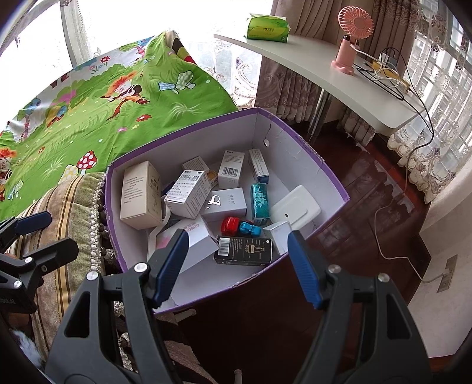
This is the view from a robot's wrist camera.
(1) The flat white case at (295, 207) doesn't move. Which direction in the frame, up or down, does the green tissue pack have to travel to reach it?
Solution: down
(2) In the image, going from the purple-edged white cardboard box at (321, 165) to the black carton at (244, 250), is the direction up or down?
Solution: down
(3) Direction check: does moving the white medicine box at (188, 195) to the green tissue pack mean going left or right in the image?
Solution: right
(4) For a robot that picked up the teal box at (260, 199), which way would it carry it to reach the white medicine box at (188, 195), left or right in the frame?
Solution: left
